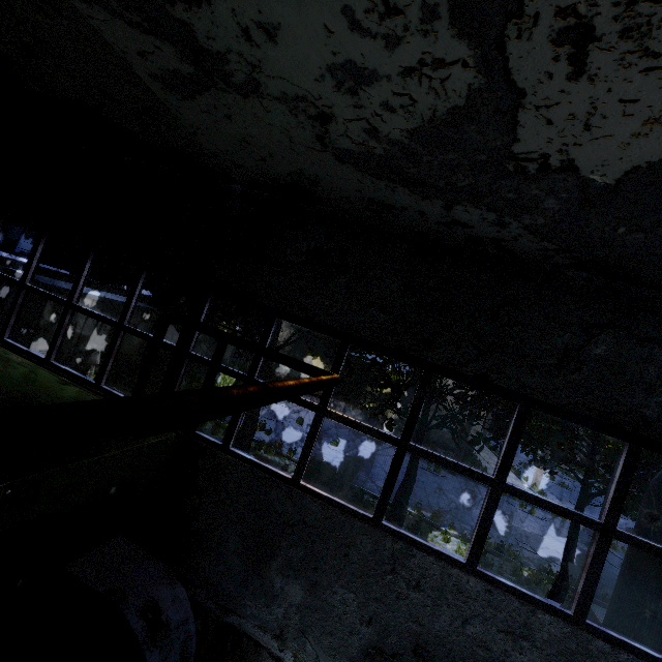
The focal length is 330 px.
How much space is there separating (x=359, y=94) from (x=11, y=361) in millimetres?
5976

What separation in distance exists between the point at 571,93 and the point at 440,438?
86.9ft

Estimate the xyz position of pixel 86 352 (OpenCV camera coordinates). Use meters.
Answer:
(-10.38, 0.90, 14.05)

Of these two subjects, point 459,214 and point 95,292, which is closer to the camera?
point 459,214

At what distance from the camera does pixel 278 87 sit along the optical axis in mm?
3006

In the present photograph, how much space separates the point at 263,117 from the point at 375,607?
250 inches

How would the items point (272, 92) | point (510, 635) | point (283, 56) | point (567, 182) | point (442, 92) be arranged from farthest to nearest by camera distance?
point (510, 635) → point (272, 92) → point (567, 182) → point (283, 56) → point (442, 92)

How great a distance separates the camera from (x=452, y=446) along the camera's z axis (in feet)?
83.5

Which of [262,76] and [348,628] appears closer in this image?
[262,76]

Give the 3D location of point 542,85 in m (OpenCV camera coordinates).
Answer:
(1.36, -1.58, 2.13)

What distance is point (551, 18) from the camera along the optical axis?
175cm

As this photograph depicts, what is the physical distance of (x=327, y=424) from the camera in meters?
20.6

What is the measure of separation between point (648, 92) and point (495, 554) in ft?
44.1

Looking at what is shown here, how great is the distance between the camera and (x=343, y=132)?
3320 mm

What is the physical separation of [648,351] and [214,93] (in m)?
5.93

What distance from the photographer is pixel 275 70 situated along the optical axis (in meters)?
2.82

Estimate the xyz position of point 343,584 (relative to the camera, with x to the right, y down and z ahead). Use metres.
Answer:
(0.18, 3.61, 4.70)

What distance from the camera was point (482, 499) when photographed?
55.3 ft

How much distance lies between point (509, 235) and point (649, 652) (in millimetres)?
5222

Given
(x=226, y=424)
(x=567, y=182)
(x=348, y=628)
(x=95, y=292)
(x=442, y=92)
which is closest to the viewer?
(x=442, y=92)

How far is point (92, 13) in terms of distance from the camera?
2.92 meters

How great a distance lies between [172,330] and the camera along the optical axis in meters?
20.9

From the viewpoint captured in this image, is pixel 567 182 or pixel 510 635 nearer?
pixel 567 182
